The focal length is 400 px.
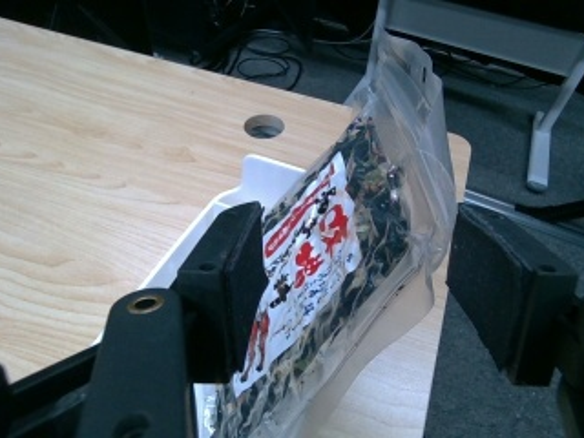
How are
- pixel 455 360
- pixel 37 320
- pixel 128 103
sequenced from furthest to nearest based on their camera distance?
1. pixel 455 360
2. pixel 128 103
3. pixel 37 320

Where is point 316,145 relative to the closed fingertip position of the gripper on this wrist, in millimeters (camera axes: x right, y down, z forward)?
(13, -95, 363)

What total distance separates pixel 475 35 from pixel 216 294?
166.9cm

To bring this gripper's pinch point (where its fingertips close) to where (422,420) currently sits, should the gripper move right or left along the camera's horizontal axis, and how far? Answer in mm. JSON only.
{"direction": "right", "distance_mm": 77}

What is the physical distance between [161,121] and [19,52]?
0.913 ft

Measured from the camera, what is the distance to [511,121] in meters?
1.566

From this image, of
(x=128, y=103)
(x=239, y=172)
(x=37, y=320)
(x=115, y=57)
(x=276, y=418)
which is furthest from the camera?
(x=115, y=57)

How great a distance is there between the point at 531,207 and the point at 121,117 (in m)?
1.221

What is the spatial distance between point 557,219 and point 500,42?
0.691 metres

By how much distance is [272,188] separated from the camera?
0.328 metres

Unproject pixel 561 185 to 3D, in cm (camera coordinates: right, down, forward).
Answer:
(95.8, -12.0, 133.5)

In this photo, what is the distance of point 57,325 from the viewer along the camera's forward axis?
326 mm

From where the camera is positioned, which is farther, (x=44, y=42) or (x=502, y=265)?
(x=44, y=42)

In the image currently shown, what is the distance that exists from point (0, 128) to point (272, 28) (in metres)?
1.747

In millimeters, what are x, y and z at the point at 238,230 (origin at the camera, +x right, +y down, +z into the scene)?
(-12, 3, 89)

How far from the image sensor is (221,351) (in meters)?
0.077

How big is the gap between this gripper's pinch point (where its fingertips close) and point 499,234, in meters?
0.041

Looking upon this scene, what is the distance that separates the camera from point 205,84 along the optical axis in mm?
551

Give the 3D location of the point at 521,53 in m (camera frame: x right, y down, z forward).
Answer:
(0.841, -0.608, 1.388)

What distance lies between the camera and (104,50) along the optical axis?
606 millimetres

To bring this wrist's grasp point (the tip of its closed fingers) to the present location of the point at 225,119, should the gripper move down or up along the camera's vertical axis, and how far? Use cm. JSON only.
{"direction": "up", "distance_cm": 13.1}

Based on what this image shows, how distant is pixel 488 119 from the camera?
5.143 feet

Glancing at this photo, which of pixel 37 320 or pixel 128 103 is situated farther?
pixel 128 103

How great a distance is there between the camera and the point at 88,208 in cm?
40.6

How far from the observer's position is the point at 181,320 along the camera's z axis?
2.60 inches

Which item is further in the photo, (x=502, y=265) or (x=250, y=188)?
(x=250, y=188)

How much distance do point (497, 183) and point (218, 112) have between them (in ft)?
3.790
